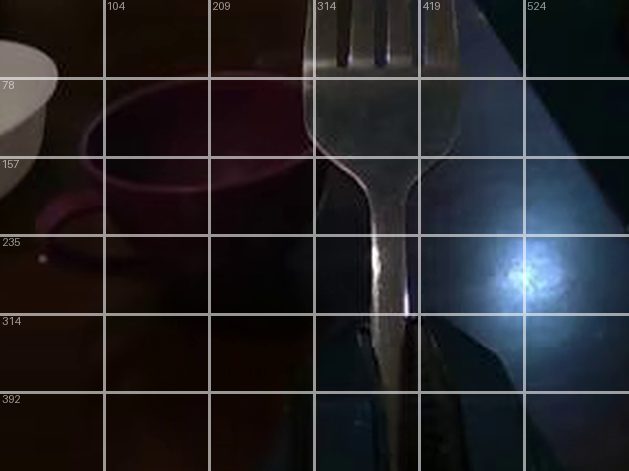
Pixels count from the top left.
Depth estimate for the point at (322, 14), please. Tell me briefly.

The depth is 0.138 m.

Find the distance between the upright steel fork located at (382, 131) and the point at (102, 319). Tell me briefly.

Somewhere around 0.238 m.

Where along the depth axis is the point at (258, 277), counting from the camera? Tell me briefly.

Roughly 0.353 m.

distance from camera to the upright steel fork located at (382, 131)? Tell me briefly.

Somewhere near 0.128 m.

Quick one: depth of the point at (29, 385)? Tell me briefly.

0.318 m.

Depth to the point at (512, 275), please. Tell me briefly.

Somewhere near 0.349 m.

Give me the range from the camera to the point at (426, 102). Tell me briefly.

Somewhere near 0.129 m.

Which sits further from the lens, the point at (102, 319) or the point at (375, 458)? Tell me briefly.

That would be the point at (102, 319).

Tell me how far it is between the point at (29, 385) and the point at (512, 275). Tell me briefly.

Best guess: 0.185 m.

